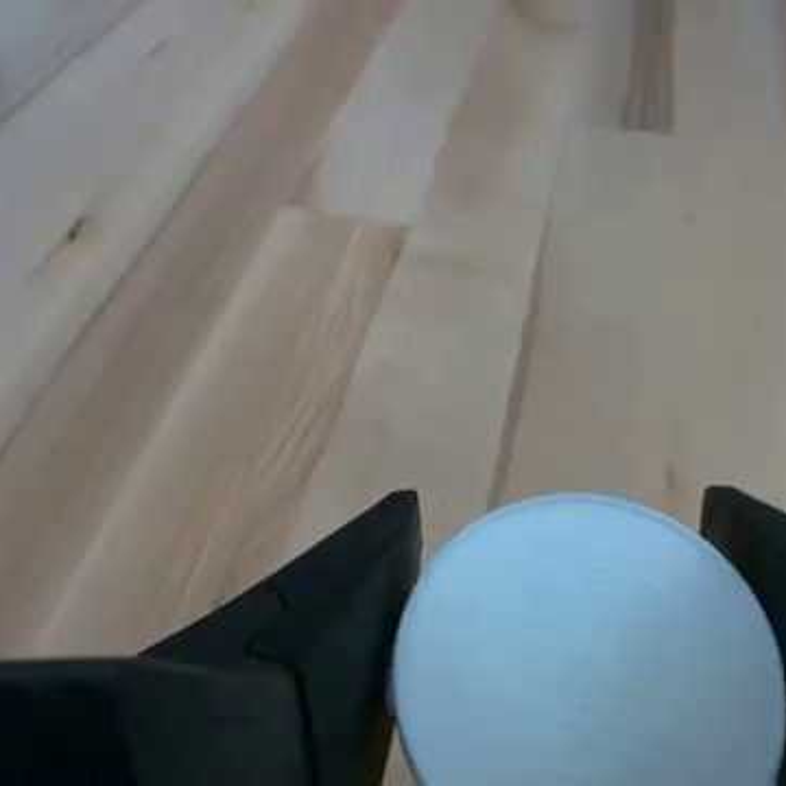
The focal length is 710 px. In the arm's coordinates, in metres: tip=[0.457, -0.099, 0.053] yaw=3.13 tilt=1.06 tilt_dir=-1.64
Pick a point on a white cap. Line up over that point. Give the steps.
White cap: at (586, 642)
Spot straight below the gripper: (559, 522)
Gap right in the image: about 0.000 m
Gap up in the image: about -0.024 m
Image right, in the arm's axes = (cos(yaw), sin(yaw)) = (cos(3.13), sin(3.13)) = (-1.000, 0.012)
Image up, in the arm's axes = (-sin(yaw), cos(yaw)) = (-0.012, -1.000)
Move = gap right * image right + gap up * image up = 0.000 * (-1.000, 0.012) + (-0.024) * (-0.012, -1.000) = (0.000, 0.024) m
New position = tip + move = (0.457, -0.099) + (0.000, 0.024) = (0.457, -0.075) m
Length of the move = sqrt(0.000^2 + 0.024^2) = 0.024 m
Lined up before the move (within 0.02 m)? 0.024 >= 0.02, so no
